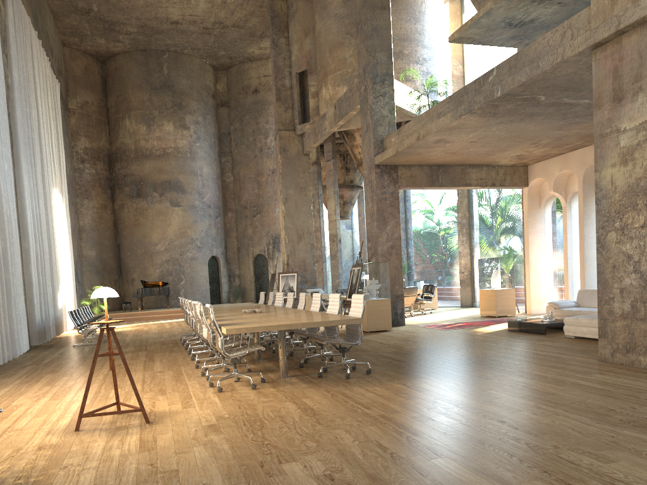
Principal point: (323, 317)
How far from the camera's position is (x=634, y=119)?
6.33 meters

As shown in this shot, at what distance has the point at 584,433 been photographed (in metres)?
4.09

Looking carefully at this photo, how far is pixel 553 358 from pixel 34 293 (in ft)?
36.8

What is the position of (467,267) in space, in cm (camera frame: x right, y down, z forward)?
(488, -169, 1876)

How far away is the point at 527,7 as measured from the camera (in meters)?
10.5

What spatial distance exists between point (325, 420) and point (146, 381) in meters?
3.56

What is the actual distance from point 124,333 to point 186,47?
14.6 meters

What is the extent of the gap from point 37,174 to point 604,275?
1327cm

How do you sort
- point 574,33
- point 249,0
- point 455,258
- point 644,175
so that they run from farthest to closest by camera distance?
point 455,258
point 249,0
point 574,33
point 644,175

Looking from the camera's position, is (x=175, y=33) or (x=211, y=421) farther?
(x=175, y=33)

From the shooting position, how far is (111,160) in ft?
83.3

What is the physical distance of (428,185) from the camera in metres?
13.5

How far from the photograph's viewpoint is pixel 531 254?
47.7ft

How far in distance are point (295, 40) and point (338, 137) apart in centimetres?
356

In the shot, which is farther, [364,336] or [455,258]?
[455,258]

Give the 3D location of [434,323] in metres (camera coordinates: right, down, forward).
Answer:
(2.75, 0.14, 13.78)

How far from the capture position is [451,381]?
630cm

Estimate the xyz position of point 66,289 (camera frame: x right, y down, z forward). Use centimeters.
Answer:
(-804, -88, 1738)

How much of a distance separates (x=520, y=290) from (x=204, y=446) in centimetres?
3408

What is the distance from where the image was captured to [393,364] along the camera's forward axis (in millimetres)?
7726

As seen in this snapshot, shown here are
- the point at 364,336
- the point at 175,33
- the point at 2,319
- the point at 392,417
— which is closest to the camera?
the point at 392,417

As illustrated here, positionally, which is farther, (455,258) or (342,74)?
(455,258)

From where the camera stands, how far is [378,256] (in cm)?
1324
